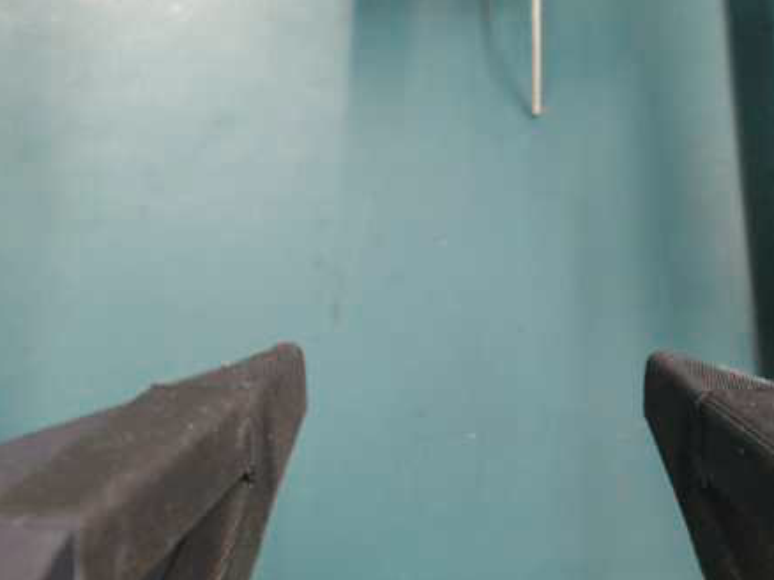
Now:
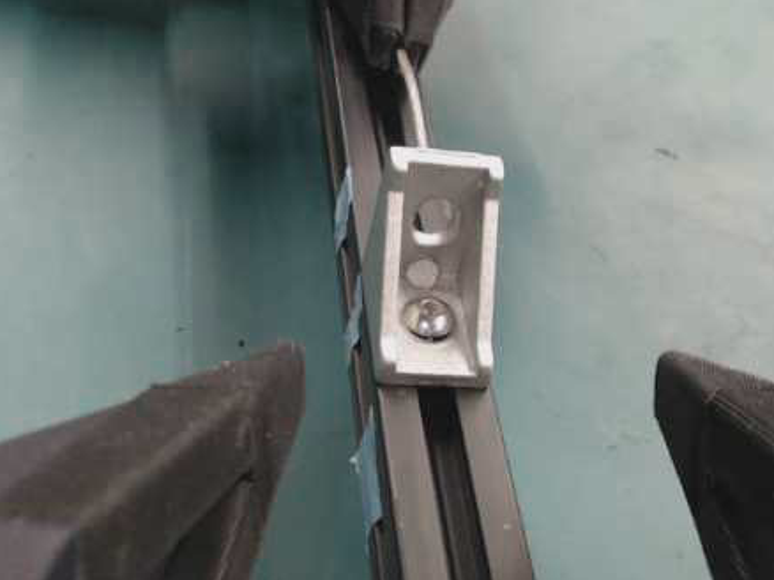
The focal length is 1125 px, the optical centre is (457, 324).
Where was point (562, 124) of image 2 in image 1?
out of view
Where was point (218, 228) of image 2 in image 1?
[747, 68]
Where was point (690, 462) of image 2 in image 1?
on the gripper
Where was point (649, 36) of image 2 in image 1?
out of view
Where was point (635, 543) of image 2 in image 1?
out of view
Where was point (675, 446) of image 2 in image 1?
on the gripper
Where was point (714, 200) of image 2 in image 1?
out of view
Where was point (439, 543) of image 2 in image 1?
out of view
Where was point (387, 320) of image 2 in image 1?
out of view
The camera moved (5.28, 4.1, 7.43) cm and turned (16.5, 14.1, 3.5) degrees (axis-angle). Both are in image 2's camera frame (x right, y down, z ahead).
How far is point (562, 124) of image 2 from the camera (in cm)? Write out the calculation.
In image 1: out of view, so can't triangulate
Depth by eye: about 31.3 cm
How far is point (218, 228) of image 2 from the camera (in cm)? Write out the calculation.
In image 1: (747, 68)
Lens distortion: small
Corrected for the turn = (747, 68) rotated by (-16.5, -14.1, -3.5) degrees = (453, 392)
Disparity in x = 453 - 218 = 235 px
Pixels from centre = 453 - 457 = -4 px
Depth = (focal length * move right - pixels from centre * move ahead) / disparity = (1125 * 5.28 - (-4) * 7.43) / 235 = (5940 - (-29.72)) / 235 = 5969.72 / 235 = 25.4 cm
